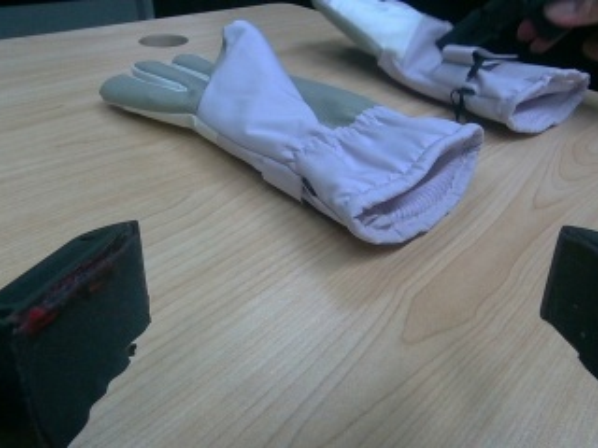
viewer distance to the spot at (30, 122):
10.5 in
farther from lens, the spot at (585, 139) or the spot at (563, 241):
The spot at (585, 139)
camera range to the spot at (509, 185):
9.4 in
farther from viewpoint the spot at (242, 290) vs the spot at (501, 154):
The spot at (501, 154)
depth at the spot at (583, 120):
12.5 in
